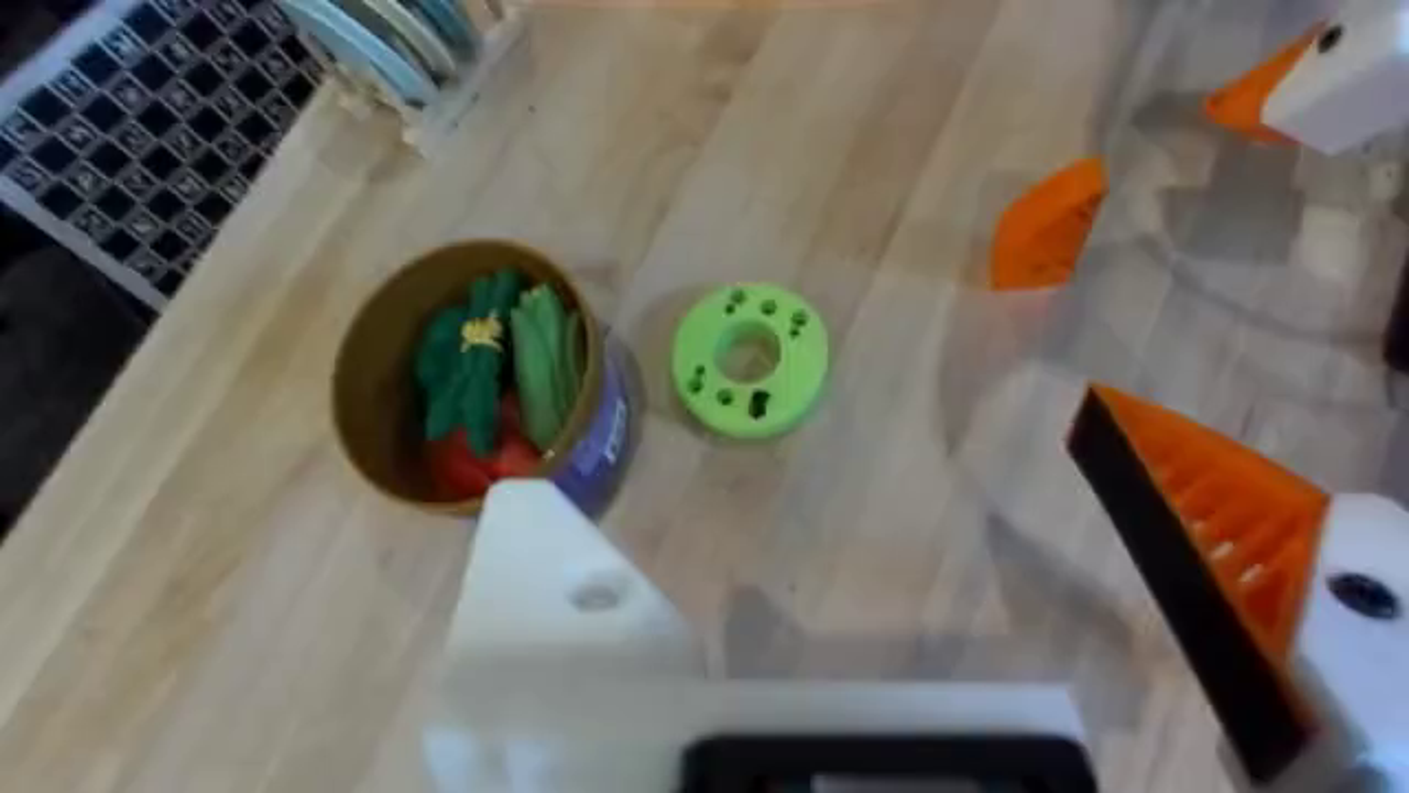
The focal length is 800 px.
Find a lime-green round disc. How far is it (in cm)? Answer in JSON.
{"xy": [756, 408], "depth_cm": 44.1}
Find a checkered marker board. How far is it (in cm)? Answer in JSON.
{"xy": [139, 142], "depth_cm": 129.4}
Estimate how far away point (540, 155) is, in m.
0.576
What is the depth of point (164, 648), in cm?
47.2
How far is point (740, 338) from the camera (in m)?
0.463
